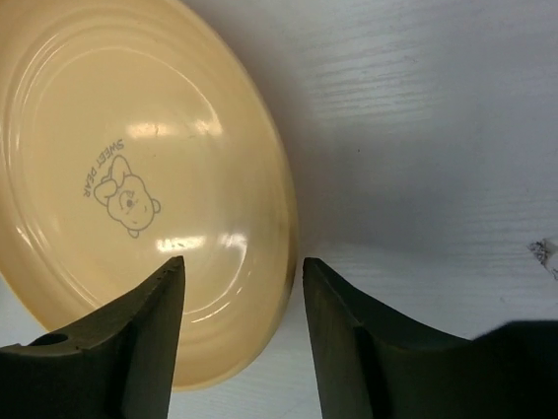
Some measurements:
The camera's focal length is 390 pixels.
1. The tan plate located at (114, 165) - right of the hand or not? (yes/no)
no
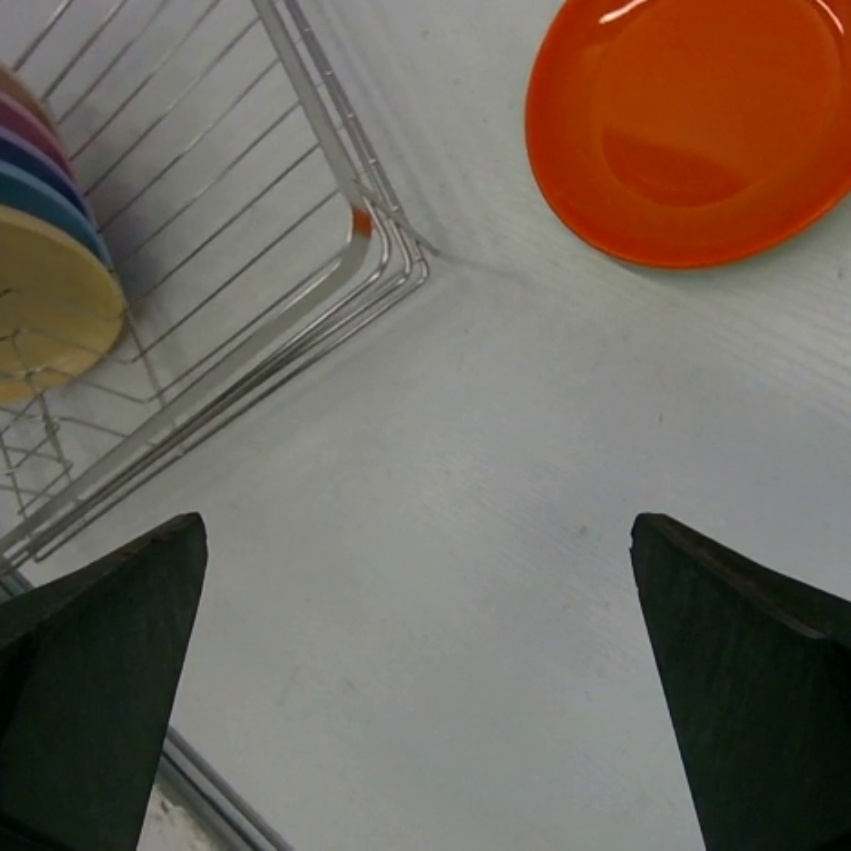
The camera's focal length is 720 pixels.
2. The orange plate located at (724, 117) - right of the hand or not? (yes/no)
yes
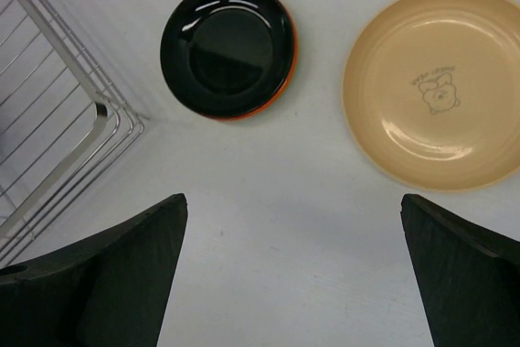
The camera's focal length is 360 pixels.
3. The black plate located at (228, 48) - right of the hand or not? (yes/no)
no
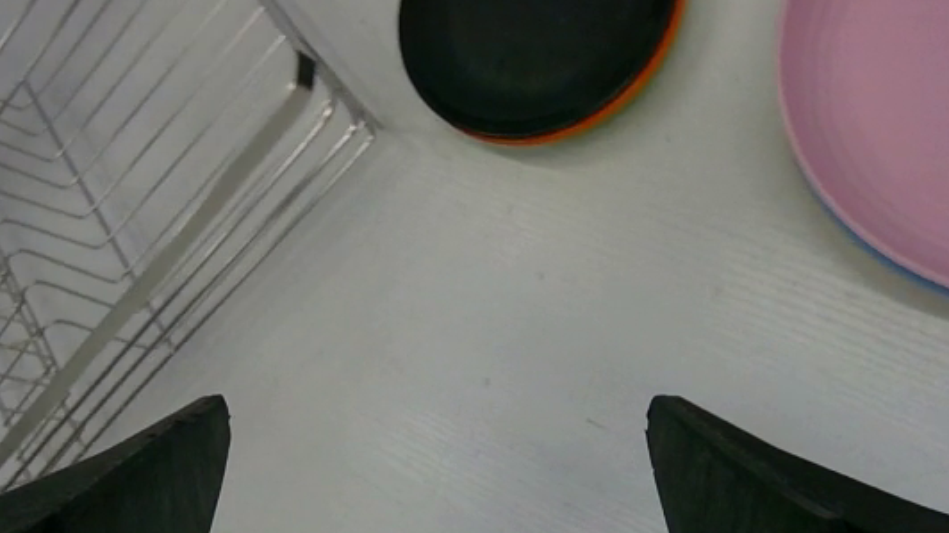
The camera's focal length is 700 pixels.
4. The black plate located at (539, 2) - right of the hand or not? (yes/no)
yes
